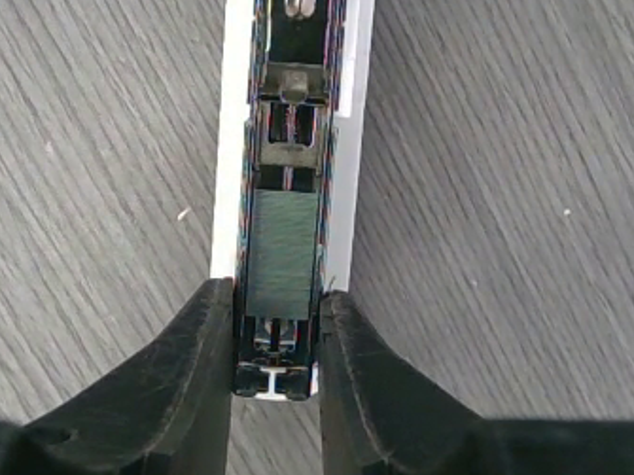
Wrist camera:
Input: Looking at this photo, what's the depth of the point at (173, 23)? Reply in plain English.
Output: It's roughly 15 centimeters from the lens.
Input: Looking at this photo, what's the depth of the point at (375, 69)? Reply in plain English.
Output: It's roughly 16 centimeters from the lens.
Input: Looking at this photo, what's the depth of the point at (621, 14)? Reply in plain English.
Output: It's roughly 16 centimeters from the lens.
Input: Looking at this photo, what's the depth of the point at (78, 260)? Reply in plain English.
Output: It's roughly 16 centimeters from the lens.
